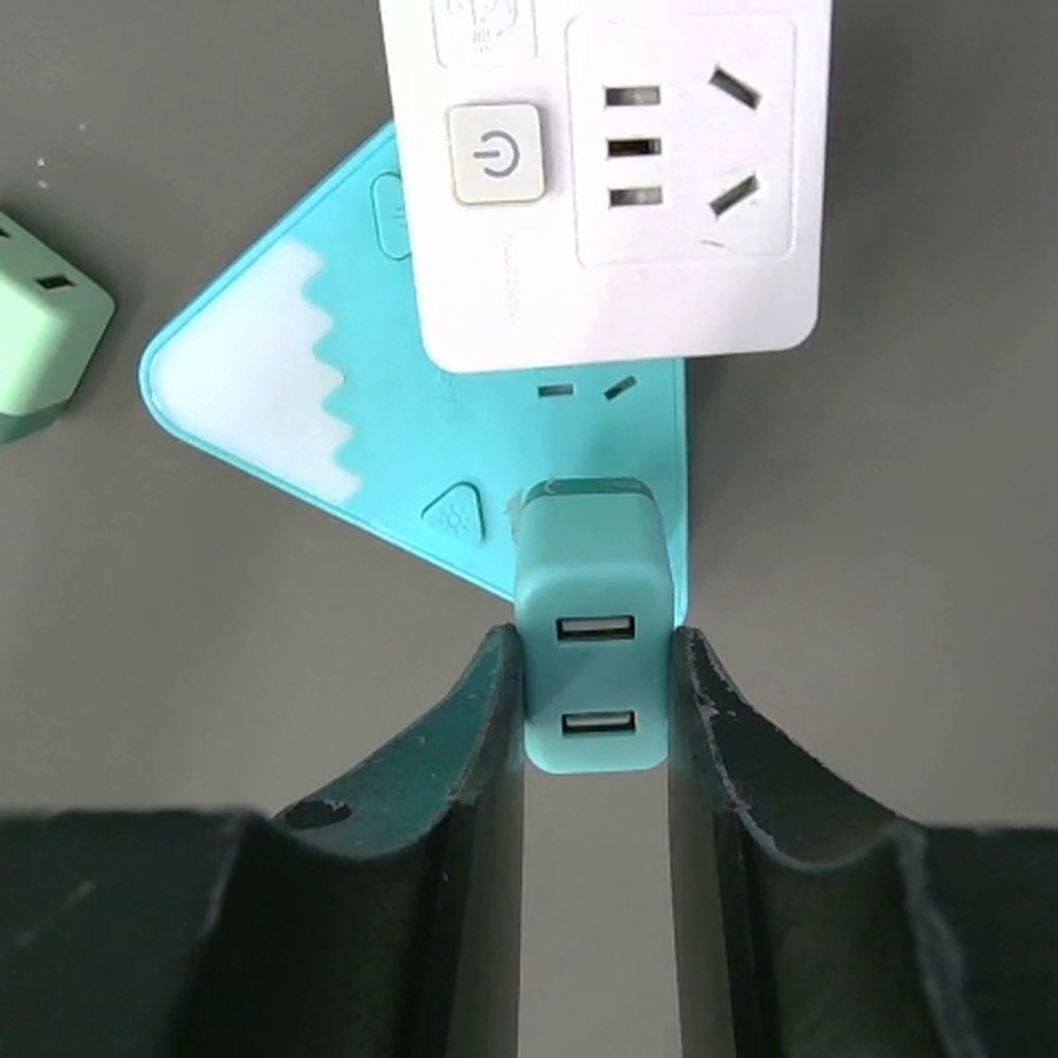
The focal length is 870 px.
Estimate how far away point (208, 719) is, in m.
0.28
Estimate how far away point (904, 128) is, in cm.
19.2
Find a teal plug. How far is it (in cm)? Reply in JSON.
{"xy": [16, 320], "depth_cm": 20.2}
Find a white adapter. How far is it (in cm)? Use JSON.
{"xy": [613, 159], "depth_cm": 11.6}
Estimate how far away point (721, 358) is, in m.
0.22
